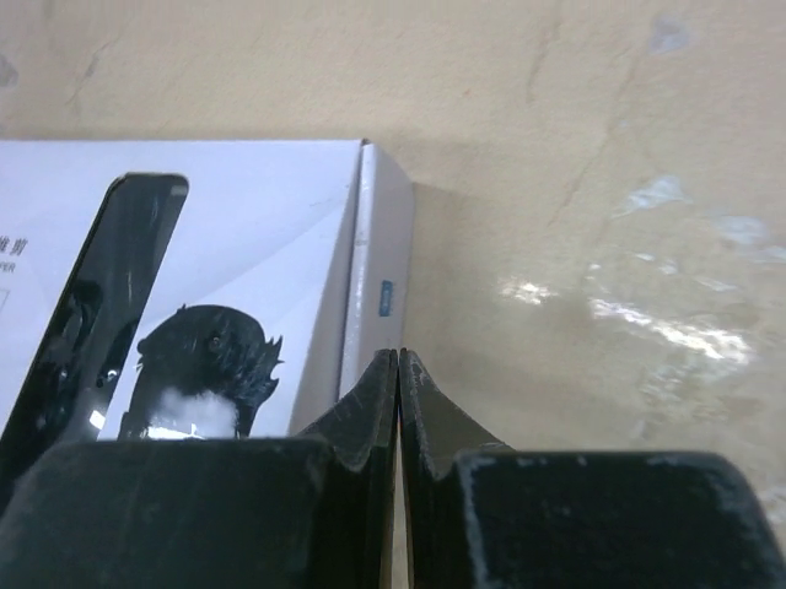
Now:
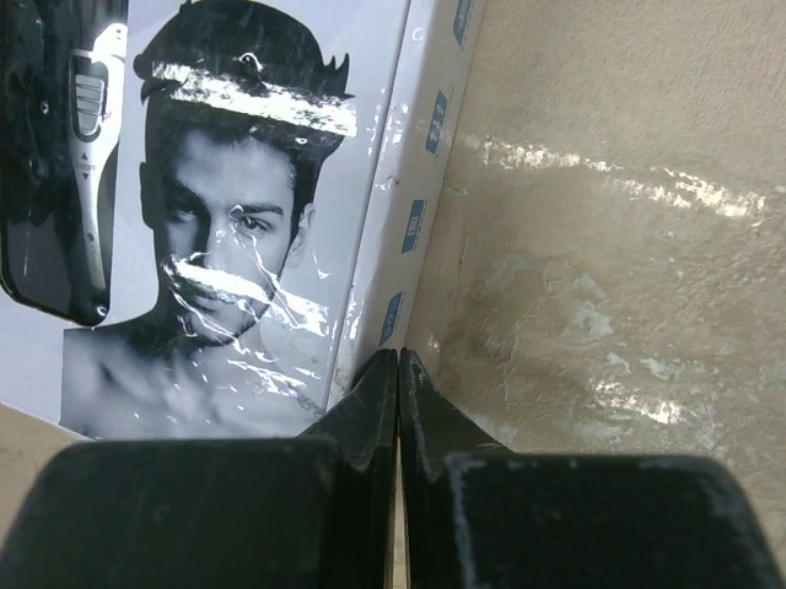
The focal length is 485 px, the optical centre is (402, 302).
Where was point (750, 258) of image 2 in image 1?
hidden
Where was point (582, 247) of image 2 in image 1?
hidden
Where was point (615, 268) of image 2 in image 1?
hidden
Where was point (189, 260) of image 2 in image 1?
hidden
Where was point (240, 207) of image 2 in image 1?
hidden
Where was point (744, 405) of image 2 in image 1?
out of view
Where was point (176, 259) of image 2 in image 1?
hidden
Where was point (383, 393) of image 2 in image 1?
on the gripper
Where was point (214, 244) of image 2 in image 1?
hidden
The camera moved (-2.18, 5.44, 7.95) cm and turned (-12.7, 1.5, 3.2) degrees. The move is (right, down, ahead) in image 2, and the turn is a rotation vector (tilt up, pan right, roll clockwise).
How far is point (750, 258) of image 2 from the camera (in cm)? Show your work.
Same point in image 1: hidden, so can't triangulate
Depth by eye ≈ 14.8 cm
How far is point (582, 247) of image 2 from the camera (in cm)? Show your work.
Same point in image 1: hidden, so can't triangulate
Depth by eye ≈ 16.1 cm
